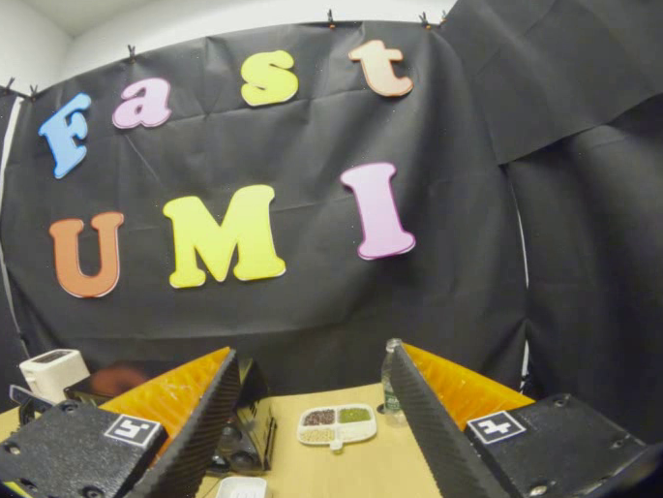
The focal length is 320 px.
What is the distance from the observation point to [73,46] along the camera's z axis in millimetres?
851

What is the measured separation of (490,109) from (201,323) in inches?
45.77

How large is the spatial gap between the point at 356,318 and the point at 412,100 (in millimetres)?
782

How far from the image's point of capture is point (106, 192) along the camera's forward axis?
2.698 ft

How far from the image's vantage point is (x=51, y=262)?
78.4 cm

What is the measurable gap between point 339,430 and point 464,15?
1.40 meters

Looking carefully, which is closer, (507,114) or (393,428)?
(393,428)

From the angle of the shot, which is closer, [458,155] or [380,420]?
[380,420]

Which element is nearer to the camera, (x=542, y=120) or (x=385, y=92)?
(x=542, y=120)

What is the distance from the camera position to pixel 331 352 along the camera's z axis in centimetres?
86.4

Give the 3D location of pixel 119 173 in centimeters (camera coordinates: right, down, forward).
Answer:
(-69.3, -27.1, 82.8)

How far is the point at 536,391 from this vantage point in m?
0.78

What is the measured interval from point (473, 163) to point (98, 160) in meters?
1.25

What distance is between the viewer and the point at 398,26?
0.89m

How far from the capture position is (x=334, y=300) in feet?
2.81

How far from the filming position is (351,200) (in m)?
0.88

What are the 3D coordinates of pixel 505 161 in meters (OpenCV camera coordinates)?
(0.545, -0.291, 0.821)

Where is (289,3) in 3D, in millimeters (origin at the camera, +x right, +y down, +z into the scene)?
(-143, -1177, 924)

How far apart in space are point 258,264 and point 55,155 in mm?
924

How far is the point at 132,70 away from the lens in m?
0.81

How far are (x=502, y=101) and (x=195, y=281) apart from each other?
3.650 ft
